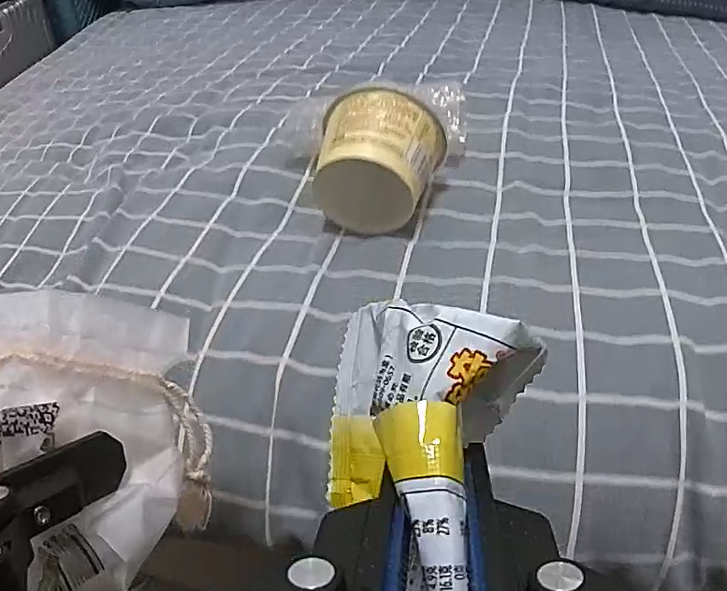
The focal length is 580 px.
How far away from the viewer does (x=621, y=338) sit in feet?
0.864

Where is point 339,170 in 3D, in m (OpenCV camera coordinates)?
(-0.015, -0.074, 0.341)

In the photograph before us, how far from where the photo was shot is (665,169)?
1.270 feet

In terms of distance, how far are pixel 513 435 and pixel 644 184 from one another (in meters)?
0.238

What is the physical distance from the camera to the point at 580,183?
386mm

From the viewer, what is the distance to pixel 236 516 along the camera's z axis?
0.880ft

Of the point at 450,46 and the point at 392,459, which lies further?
the point at 450,46

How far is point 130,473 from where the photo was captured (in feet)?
0.532

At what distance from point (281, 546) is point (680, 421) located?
202 mm

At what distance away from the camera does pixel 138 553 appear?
0.148 meters

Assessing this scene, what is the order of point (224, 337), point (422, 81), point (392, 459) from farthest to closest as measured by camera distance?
point (422, 81) → point (224, 337) → point (392, 459)

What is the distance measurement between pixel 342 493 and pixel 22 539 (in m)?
0.080

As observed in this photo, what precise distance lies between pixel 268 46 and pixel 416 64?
0.787ft

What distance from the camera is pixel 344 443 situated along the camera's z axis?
131 millimetres

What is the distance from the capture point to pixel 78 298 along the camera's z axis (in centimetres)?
17.4

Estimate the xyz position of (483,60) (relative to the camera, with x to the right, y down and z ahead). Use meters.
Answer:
(0.129, -0.268, 0.607)

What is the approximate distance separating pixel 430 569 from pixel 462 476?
0.74 inches

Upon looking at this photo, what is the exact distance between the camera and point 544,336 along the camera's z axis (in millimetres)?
272

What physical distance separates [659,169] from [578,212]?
0.093 metres

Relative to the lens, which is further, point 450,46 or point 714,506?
point 450,46

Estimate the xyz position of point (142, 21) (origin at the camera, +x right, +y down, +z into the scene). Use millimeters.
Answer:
(-454, -543, 1001)

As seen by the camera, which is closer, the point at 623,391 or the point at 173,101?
the point at 623,391

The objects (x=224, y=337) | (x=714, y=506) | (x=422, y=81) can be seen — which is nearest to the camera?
(x=714, y=506)
